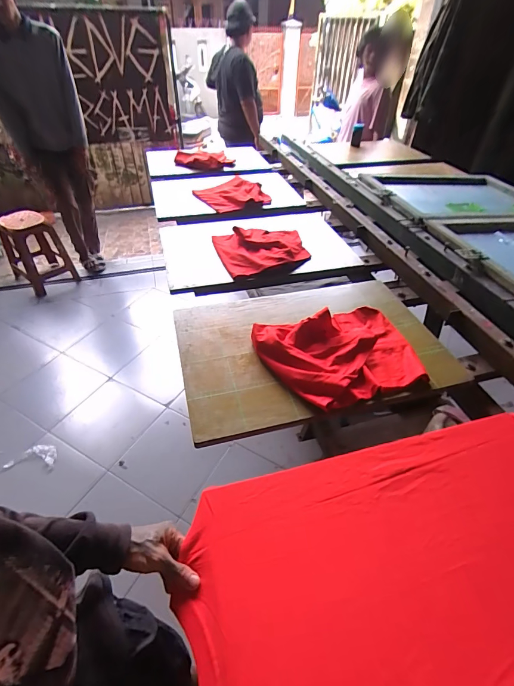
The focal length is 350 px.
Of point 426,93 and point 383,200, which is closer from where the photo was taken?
point 383,200

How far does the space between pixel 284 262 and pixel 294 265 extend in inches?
1.41

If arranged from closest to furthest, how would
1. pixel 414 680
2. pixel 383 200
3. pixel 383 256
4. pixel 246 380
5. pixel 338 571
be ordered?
pixel 414 680 < pixel 338 571 < pixel 246 380 < pixel 383 256 < pixel 383 200

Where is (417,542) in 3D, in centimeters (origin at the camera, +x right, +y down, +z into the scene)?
(23.4, 29.2, 51.4)

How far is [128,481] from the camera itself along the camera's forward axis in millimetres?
1483

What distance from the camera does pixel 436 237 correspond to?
3.635ft

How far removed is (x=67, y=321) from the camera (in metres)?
2.030

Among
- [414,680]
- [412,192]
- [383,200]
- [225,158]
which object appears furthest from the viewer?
[225,158]

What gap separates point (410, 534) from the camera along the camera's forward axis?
1.708 ft

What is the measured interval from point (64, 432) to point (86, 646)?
134.7cm

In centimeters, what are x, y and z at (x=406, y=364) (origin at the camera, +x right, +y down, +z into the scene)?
(32.4, 4.7, 75.8)

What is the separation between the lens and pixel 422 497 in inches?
22.09

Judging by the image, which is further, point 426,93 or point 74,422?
point 426,93

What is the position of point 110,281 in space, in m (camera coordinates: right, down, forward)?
(-0.979, -0.407, 2.336)

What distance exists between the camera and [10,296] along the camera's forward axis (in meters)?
2.037

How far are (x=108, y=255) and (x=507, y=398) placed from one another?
2396 millimetres

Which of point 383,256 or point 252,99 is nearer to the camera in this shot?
point 383,256

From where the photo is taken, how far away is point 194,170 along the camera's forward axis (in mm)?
1610

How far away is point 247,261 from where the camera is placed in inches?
40.10

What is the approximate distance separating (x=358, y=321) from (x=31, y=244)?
2.302 meters

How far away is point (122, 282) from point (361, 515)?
2.175m

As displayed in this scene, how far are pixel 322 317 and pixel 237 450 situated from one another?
1.006 m

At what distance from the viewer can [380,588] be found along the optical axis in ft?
1.552
